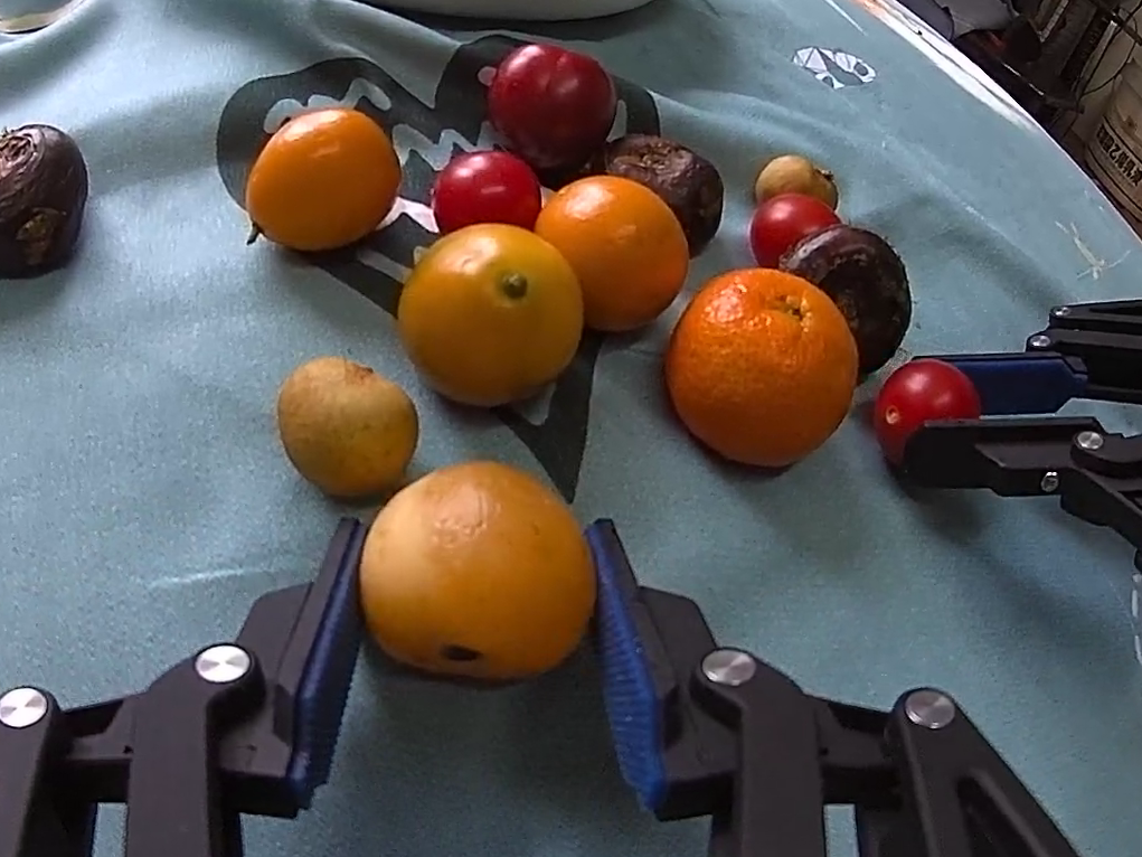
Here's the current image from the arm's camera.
Q1. From the camera's view, to catch the smooth yellow-orange fruit located at (475, 562) before it topples sideways into the dark brown wrinkled fruit located at (16, 198), put the support on its left or right side?
A1. left

Q2. Numbering them 1 and 2 from the left in this photo, which gets number 1, the dark brown wrinkled fruit located at (16, 198) or the smooth yellow-orange fruit located at (475, 562)?
A2. the dark brown wrinkled fruit

Q3. A curtain is lowered over the photo from its top edge. Which of the smooth yellow-orange fruit located at (475, 562) or the dark brown wrinkled fruit located at (16, 198) gets covered first?
A3. the dark brown wrinkled fruit

